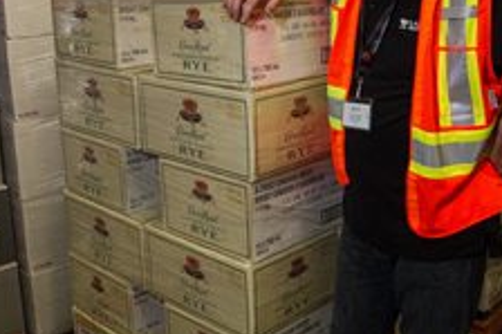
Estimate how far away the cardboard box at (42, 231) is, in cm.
352.1
